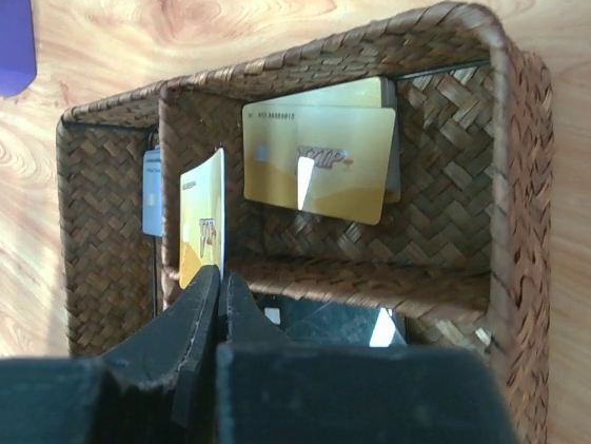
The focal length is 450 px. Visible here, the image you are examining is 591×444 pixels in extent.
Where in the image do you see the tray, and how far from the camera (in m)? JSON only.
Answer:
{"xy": [524, 184], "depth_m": 0.157}

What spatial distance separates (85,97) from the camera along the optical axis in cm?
39.4

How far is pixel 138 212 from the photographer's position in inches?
12.98

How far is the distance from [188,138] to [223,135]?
28 mm

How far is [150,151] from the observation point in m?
0.332

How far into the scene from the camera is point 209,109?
0.796ft

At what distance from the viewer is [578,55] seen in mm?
190

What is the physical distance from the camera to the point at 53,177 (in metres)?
0.437

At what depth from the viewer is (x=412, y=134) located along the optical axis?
0.741 ft

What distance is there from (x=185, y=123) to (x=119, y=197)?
118 millimetres

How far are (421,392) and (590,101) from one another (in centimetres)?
19.6

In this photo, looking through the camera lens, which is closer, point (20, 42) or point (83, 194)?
point (83, 194)

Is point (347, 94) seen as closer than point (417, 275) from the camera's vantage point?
No

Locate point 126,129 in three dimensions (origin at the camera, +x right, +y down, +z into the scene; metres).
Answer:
(-0.121, -0.067, 0.313)

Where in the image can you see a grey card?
(151, 192)

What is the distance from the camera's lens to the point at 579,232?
0.634 ft

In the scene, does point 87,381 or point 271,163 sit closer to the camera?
point 87,381

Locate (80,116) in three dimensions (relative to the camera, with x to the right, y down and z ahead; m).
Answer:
(-0.135, -0.067, 0.270)

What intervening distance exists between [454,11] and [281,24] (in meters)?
0.150
